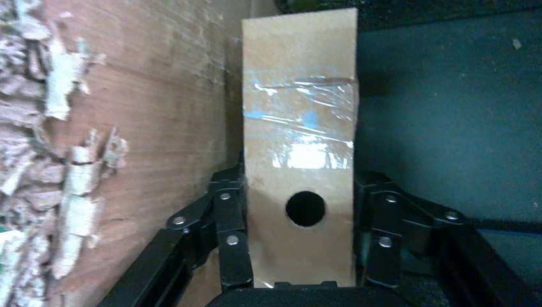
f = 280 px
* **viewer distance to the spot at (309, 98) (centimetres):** 13.2
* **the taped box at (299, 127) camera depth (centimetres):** 13.4
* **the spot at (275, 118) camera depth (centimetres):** 13.6
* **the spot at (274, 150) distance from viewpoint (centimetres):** 13.7
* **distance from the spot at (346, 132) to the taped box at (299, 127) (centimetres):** 2.2
